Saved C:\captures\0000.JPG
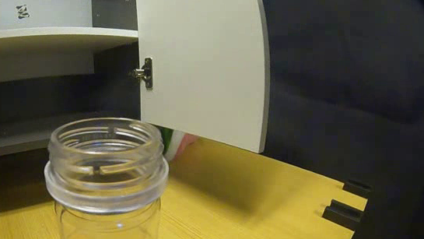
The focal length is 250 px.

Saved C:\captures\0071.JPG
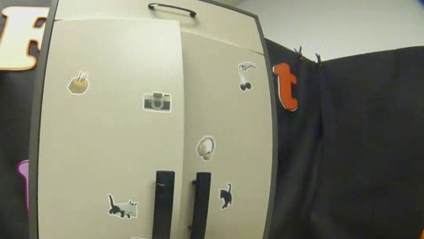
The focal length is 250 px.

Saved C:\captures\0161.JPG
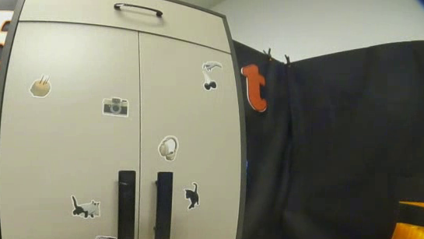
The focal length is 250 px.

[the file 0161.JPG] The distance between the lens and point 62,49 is 0.378 metres.
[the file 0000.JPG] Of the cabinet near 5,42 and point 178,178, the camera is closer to the cabinet near 5,42.
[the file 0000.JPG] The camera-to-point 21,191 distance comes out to 0.336 metres.
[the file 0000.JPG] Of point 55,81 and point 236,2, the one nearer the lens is point 236,2.
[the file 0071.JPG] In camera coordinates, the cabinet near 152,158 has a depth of 0.383 metres.
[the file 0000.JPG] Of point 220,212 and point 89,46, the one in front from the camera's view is point 220,212.
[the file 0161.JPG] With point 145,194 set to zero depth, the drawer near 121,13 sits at 0.076 metres.
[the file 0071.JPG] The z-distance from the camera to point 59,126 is 0.345 metres.
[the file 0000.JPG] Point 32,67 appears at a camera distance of 0.464 metres.
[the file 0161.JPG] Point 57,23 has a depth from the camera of 0.387 metres.
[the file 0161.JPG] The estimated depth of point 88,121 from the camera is 0.370 metres.
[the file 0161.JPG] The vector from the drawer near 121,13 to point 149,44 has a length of 0.104 metres.
